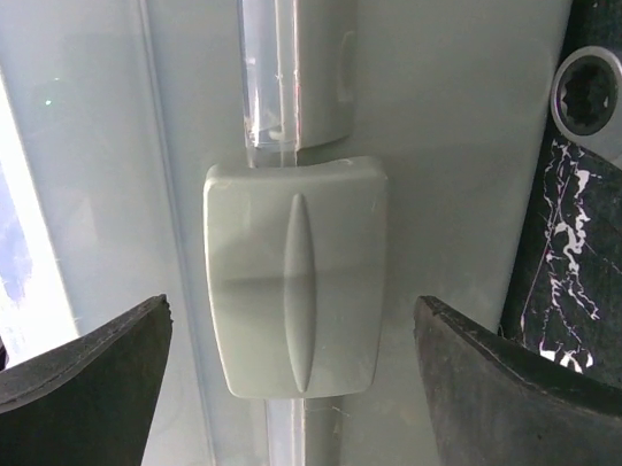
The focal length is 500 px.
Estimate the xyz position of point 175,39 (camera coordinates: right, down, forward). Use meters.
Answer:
(-0.041, -0.059, 0.151)

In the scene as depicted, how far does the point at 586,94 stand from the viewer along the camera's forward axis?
17.0 cm

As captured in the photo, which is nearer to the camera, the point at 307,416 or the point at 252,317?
the point at 252,317

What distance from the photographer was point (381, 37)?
15.6 centimetres

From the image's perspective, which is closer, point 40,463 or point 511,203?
point 40,463

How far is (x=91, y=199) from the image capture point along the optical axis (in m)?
0.168

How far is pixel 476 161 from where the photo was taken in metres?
0.188

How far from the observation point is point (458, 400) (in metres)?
0.108

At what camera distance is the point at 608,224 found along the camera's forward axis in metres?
0.179

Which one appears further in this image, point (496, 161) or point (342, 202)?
point (496, 161)

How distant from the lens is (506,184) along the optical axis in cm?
19.8

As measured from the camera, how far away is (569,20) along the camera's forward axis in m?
0.183

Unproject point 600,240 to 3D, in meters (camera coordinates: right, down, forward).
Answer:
(0.106, 0.003, 0.184)

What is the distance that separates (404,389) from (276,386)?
0.075 metres

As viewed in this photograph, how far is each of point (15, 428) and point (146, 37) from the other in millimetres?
121

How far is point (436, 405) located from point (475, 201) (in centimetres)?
9.8

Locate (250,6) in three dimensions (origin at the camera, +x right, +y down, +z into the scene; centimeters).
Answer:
(-1.7, -6.4, 14.1)

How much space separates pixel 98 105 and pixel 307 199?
0.073 meters

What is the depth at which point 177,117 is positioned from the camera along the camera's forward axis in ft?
0.529

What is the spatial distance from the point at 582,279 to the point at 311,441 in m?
0.131

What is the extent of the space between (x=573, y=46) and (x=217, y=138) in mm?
132

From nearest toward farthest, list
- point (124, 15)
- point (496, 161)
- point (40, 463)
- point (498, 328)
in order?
point (40, 463) < point (124, 15) < point (496, 161) < point (498, 328)

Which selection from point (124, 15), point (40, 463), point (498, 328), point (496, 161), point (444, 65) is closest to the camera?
point (40, 463)
